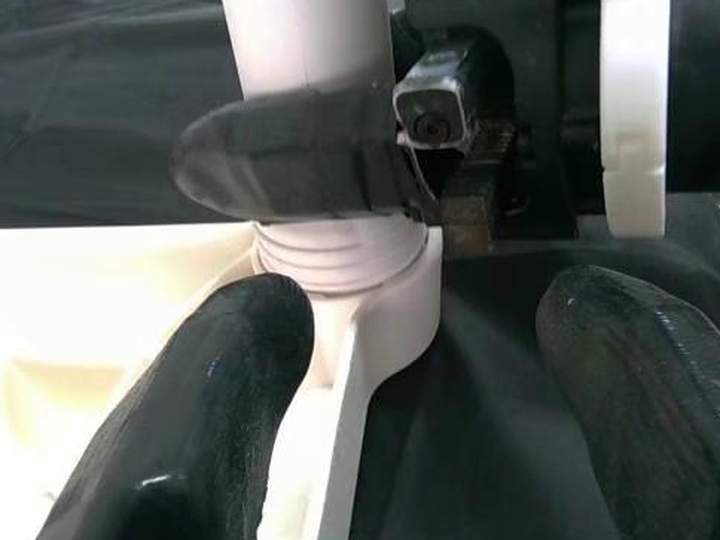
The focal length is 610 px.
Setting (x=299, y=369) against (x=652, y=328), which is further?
(x=299, y=369)

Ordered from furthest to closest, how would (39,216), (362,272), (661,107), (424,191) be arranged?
1. (39,216)
2. (362,272)
3. (424,191)
4. (661,107)

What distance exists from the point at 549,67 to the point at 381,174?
1.49 inches

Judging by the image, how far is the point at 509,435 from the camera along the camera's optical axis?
0.163m

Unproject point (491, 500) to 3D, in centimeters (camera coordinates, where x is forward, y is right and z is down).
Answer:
(15.1, 3.2, 5.7)

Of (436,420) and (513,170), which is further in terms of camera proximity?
(436,420)

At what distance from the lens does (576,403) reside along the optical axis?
8.8cm

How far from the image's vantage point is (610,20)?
0.090 meters

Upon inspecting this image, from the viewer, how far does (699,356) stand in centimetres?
6.6

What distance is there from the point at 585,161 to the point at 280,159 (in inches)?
2.40

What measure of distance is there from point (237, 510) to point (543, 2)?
88mm

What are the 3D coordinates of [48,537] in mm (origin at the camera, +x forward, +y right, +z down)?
(58, -29, 25)

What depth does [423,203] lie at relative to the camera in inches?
4.83

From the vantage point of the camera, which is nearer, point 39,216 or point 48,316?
point 48,316

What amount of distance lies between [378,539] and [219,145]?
0.101 meters

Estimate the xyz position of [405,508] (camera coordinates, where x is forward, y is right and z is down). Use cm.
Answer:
(15.4, 1.1, 5.9)

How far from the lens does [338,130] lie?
0.123 m

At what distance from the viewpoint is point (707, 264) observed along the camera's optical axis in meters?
0.211

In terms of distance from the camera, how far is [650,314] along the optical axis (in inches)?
2.88

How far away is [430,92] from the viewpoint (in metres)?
0.099

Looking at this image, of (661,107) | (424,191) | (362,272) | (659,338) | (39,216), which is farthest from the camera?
(39,216)

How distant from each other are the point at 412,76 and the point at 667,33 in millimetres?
39
